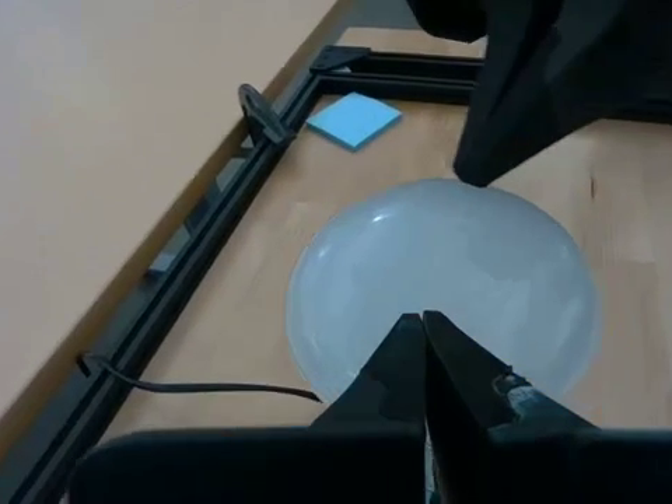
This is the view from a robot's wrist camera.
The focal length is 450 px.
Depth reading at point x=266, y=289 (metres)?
0.344 m
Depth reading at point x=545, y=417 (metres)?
0.058 m
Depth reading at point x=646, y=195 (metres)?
0.352 m
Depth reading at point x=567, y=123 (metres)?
0.131 m
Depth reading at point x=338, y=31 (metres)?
0.650 m
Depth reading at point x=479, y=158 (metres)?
0.137 m
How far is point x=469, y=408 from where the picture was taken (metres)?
0.063 m
